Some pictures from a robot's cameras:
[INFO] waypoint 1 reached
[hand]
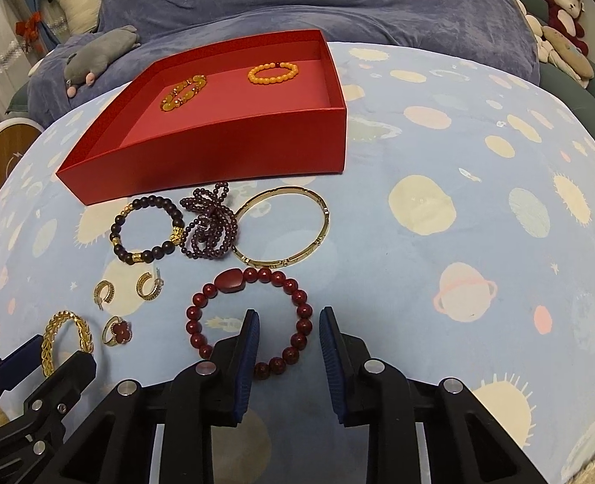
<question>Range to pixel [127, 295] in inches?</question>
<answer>Approximately 5.6 inches</answer>
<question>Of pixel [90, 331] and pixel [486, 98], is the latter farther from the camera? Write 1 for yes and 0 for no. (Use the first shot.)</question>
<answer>1</answer>
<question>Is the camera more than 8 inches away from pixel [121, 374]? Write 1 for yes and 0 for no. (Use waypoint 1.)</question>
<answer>0</answer>
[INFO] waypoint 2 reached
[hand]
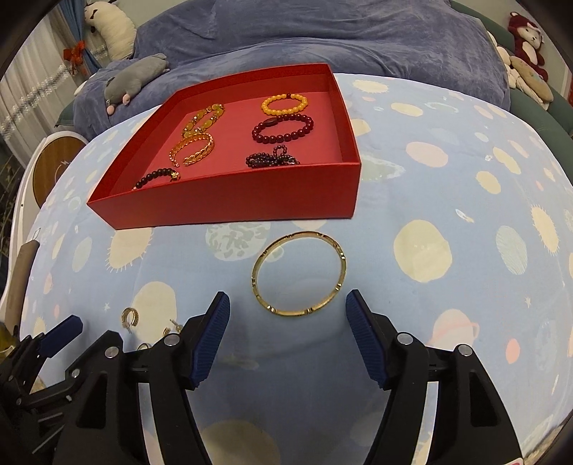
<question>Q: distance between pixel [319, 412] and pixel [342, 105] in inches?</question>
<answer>Approximately 8.5 inches</answer>
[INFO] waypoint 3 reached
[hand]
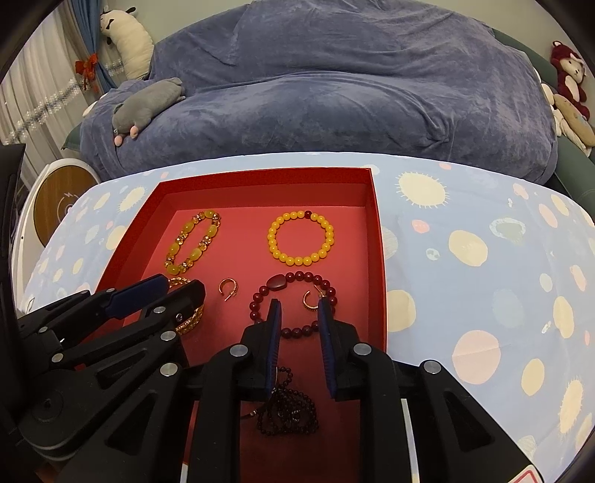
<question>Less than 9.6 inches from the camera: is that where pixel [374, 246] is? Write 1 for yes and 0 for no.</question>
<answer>1</answer>
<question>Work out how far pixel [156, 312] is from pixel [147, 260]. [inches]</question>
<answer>Approximately 6.6 inches</answer>
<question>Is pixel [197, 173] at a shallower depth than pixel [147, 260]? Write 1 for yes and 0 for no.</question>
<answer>0</answer>
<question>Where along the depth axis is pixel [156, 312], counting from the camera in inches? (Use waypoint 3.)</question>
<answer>Approximately 3.7 inches</answer>
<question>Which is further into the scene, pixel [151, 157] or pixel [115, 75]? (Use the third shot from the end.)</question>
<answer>Pixel [115, 75]</answer>
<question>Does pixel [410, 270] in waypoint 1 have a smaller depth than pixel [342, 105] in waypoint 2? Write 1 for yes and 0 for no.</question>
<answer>1</answer>
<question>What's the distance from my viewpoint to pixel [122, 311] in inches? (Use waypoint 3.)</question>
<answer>Approximately 4.5 inches</answer>
